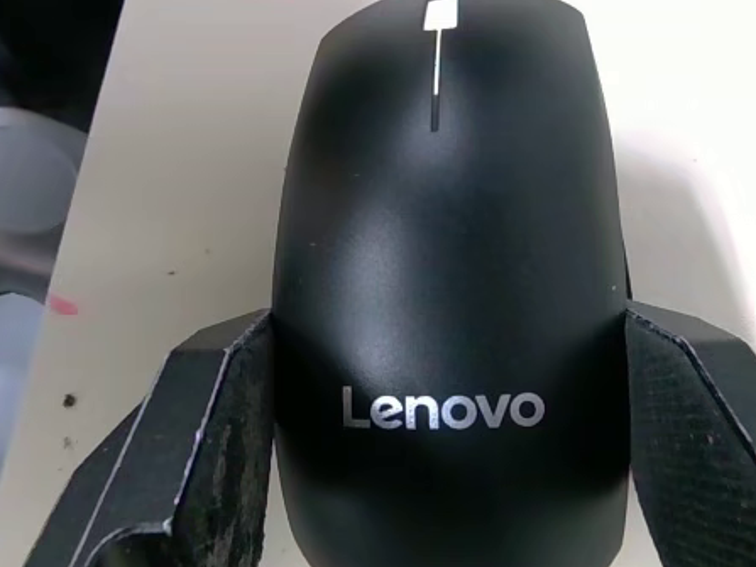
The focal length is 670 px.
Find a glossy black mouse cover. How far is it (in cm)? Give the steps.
Pixel: (452, 275)
Endpoints: (273, 309), (623, 306)
Span in pixels = sqrt((623 - 273)^2 + (309 - 306)^2) = 350 px
Physical span ≈ 5.0 cm
Distance = focal length * physical span / span in pixels = 670 * 5.0 / 350 = 9.6 cm
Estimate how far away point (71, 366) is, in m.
0.153
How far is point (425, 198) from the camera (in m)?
0.092
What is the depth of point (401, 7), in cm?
11.3
